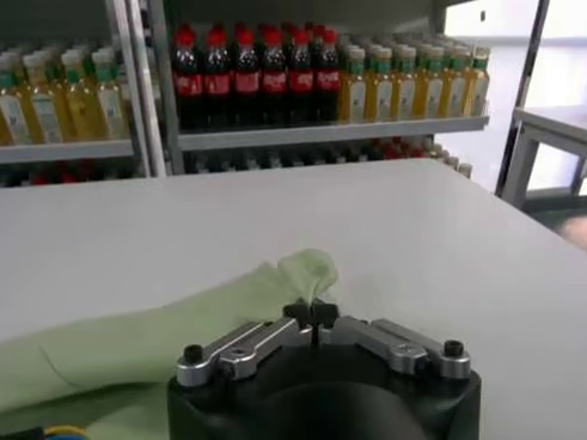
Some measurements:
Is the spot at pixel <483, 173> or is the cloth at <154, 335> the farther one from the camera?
spot at pixel <483, 173>
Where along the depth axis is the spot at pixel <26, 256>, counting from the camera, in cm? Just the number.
38.9
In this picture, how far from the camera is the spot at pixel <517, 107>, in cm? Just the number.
103.4
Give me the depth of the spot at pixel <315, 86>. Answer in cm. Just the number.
103.1
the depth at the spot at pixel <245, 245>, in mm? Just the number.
405
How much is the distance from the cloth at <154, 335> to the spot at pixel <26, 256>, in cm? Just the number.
19.9
